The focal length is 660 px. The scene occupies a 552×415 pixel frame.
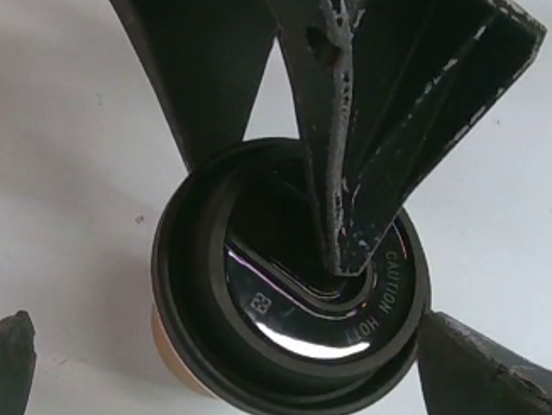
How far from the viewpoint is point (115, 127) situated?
30.2 centimetres

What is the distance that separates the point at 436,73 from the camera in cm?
16.1

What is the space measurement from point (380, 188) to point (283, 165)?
0.035m

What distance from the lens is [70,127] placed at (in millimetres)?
294

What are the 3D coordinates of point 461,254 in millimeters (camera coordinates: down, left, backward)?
(24, -92, -337)

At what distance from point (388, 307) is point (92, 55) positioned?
7.67 inches

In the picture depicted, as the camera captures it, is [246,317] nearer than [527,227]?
Yes

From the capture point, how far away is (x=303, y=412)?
0.183 meters

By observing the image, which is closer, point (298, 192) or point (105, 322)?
point (298, 192)

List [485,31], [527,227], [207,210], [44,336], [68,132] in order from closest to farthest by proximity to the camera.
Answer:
1. [485,31]
2. [207,210]
3. [44,336]
4. [68,132]
5. [527,227]

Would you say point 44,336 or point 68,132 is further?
point 68,132

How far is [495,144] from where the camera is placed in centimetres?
36.9

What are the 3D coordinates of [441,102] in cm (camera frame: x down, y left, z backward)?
(-2.5, -4.0, -16.7)

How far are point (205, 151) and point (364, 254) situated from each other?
5.8 cm

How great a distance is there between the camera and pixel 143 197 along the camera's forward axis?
0.966 ft

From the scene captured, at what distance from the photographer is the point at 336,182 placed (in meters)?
0.167

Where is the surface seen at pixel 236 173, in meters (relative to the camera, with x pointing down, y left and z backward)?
(-0.009, 0.012, -0.190)

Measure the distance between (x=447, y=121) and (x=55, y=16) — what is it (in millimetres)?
214

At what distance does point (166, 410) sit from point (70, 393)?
4.0 cm

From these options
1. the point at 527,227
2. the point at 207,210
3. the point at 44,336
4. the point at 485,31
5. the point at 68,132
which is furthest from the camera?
the point at 527,227

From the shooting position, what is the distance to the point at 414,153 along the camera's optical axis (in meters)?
0.173

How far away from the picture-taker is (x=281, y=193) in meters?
0.193

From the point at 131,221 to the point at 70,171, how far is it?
0.034 meters
